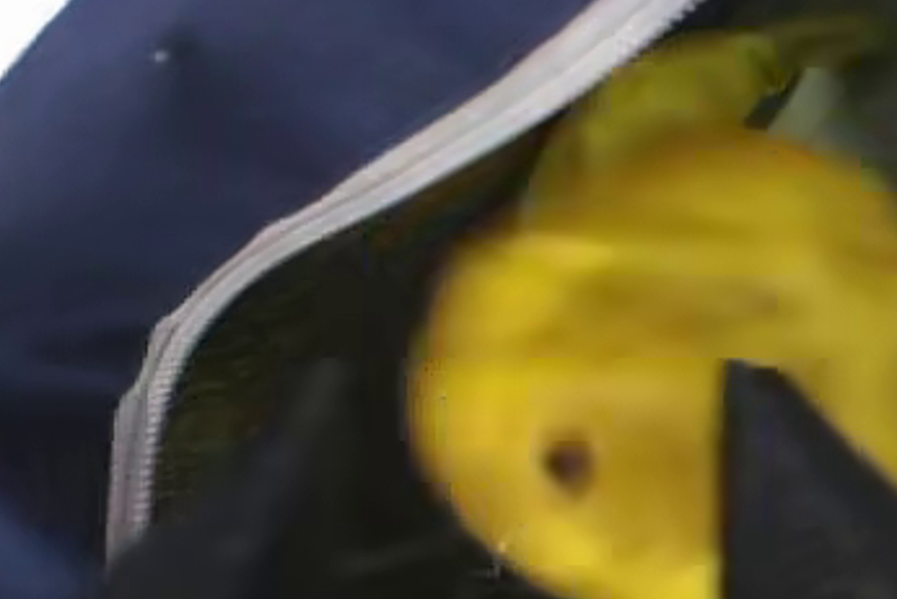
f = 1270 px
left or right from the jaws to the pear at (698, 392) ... Right
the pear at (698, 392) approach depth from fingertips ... 49 mm
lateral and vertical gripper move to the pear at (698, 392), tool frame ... 26 mm right / 27 mm down
